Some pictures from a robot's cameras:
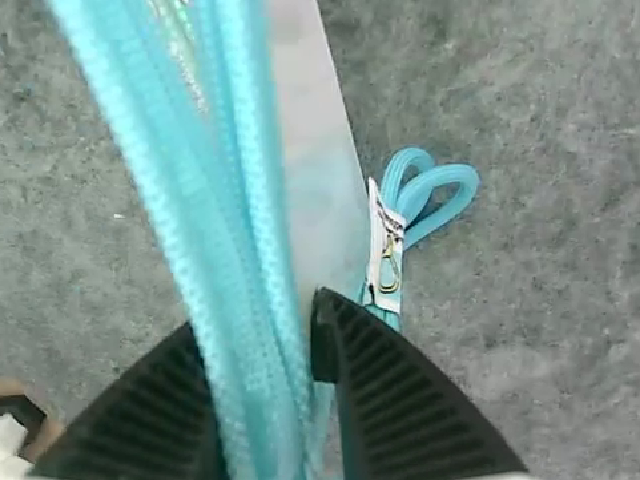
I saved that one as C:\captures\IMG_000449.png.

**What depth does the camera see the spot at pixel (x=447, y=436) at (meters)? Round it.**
0.09 m

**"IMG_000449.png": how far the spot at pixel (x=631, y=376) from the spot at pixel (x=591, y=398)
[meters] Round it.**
0.02 m

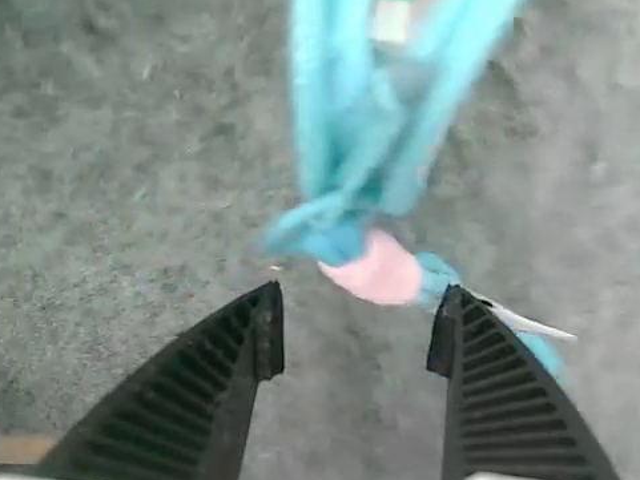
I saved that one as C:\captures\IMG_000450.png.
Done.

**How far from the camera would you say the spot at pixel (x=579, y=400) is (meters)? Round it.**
0.23 m

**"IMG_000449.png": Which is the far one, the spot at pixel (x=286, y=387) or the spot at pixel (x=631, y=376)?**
the spot at pixel (x=631, y=376)

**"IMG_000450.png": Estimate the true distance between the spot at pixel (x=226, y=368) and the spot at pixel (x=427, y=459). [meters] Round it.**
0.13 m

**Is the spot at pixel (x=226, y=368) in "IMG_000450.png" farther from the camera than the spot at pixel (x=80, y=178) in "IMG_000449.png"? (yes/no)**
no

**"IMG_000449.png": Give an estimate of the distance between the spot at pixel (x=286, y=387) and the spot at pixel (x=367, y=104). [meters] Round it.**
0.11 m

